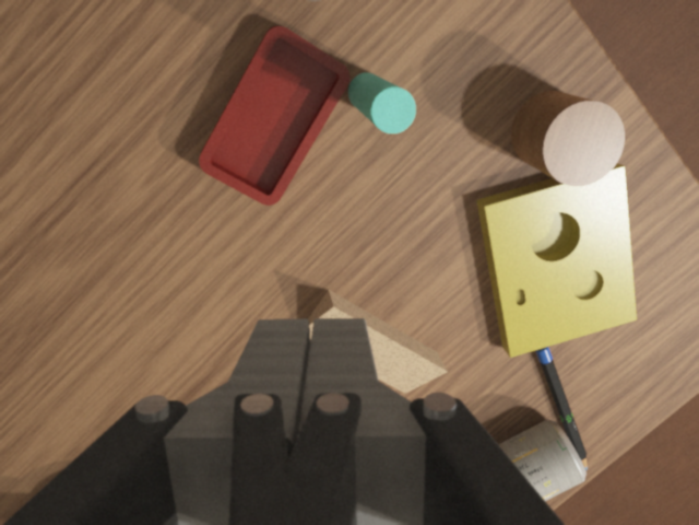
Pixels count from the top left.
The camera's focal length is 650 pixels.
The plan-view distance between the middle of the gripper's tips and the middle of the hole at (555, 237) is 218 millimeters.
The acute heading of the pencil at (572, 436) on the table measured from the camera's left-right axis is 66°.
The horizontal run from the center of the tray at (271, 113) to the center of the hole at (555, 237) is 214 millimeters.
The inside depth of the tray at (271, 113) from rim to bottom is 12 millimeters.
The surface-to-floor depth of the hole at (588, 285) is 5 millimeters.
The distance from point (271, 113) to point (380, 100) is 97 millimeters.
